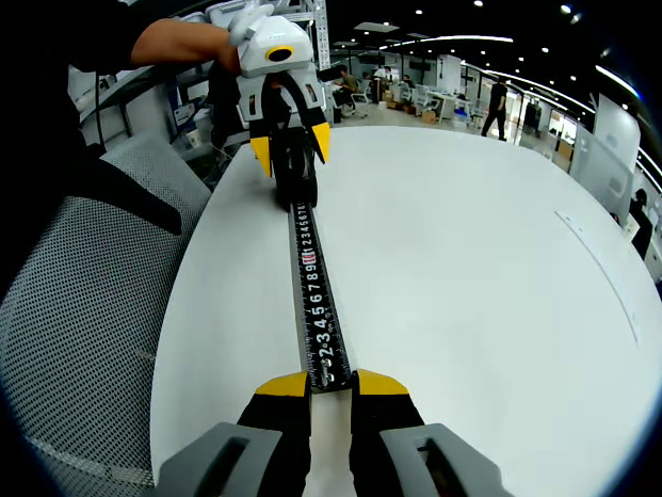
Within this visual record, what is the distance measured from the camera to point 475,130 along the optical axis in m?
3.366

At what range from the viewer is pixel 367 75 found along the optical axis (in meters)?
4.049

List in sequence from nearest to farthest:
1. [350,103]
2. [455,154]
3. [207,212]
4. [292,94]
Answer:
[292,94] < [207,212] < [455,154] < [350,103]

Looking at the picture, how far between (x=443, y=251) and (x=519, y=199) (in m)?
0.223

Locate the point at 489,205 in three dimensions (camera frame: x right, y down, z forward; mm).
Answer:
(216, -62, 249)

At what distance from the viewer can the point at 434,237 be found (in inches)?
8.20

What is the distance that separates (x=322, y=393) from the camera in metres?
0.109

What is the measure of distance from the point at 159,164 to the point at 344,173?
276mm

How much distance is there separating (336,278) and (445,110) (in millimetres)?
4920

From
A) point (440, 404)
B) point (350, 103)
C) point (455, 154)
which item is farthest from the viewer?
point (350, 103)

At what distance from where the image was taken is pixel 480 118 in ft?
11.474

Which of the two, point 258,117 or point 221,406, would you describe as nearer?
point 221,406

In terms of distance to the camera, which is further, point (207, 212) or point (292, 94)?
point (207, 212)

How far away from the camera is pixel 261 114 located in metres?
0.222

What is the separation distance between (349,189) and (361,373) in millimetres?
228

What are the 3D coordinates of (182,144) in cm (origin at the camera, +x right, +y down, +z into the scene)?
(-94.7, -68.4, 111.3)

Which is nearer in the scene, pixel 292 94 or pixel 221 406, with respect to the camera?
pixel 221 406

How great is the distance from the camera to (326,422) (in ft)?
0.339

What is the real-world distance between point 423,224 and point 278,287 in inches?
6.20

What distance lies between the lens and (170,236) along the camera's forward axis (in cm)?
23.2

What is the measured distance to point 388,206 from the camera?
0.248m

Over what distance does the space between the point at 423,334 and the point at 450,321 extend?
25 millimetres

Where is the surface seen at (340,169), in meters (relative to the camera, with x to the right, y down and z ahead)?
(0.014, -0.119, 0.324)
